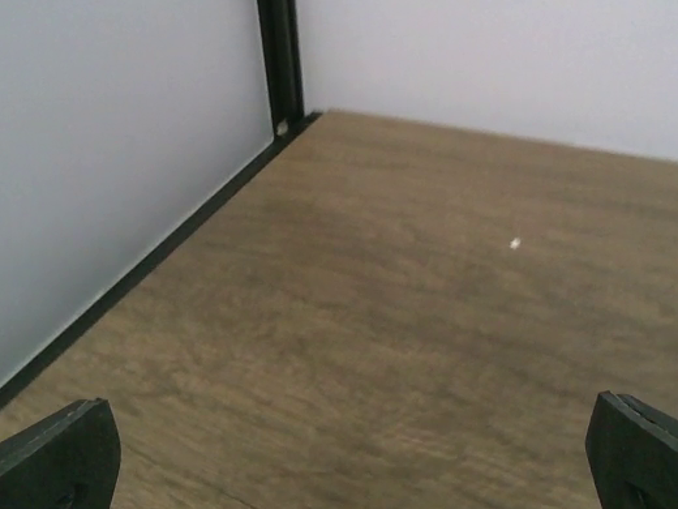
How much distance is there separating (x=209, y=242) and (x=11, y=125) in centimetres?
13.6

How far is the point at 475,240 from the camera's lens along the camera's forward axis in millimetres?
350

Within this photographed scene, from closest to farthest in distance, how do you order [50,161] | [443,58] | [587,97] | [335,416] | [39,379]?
[335,416], [39,379], [50,161], [587,97], [443,58]

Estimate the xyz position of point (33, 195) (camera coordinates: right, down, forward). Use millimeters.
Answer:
(-189, -37, 317)

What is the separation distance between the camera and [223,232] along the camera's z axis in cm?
36.9

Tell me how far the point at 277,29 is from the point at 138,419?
15.53 inches

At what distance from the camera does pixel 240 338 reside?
0.952 ft

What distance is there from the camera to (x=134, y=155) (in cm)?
38.8

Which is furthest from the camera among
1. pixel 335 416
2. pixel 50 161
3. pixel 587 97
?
pixel 587 97

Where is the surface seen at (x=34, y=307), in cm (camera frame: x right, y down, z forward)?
(-19.9, 3.4, 33.6)

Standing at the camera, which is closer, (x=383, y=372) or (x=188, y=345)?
(x=383, y=372)

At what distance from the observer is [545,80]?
0.453 metres

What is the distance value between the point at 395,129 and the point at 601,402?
16.85 inches

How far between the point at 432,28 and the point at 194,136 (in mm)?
238

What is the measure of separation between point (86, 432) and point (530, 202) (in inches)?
14.09

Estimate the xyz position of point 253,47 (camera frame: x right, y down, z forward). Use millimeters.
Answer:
(-84, -204, 500)

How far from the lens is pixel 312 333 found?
29.1cm

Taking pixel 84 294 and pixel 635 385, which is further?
pixel 84 294

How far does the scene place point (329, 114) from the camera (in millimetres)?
527

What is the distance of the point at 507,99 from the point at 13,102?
1.307ft

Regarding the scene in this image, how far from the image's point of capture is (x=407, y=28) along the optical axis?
0.473m

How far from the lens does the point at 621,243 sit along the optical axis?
34.1cm

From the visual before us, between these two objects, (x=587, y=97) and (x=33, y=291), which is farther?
(x=587, y=97)
